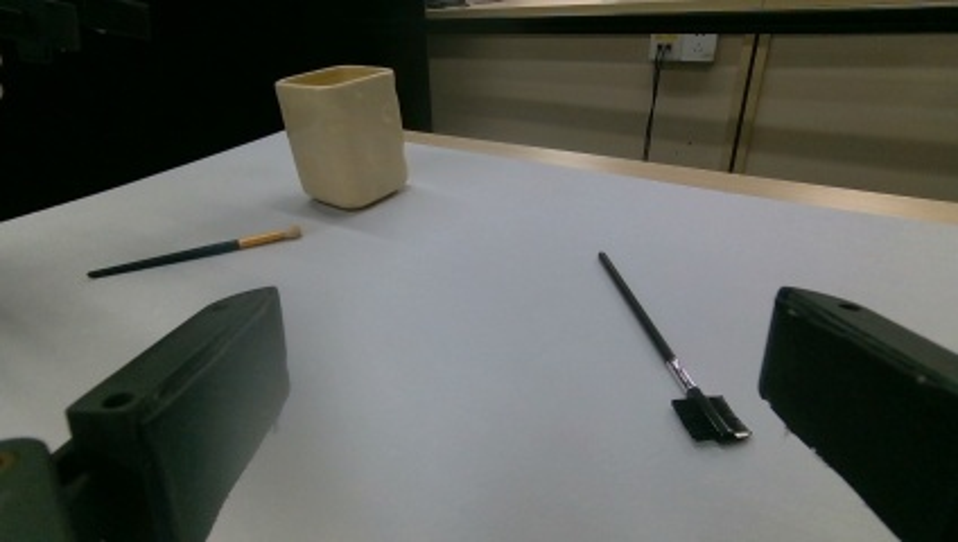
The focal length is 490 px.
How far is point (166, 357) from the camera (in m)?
0.07
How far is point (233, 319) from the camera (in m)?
0.08
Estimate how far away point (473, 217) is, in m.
0.41
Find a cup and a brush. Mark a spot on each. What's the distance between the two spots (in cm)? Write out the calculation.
Cup: pixel (337, 100), depth ≈ 39.0 cm
Brush: pixel (710, 421), depth ≈ 21.2 cm
Gap across the image ≈ 29.2 cm
Depth gap = 39.0 − 21.2 = 17.8 cm
Distance = √(gap across the image² + depth gap²) = √(29.2² + 17.8²) = 34.2 cm
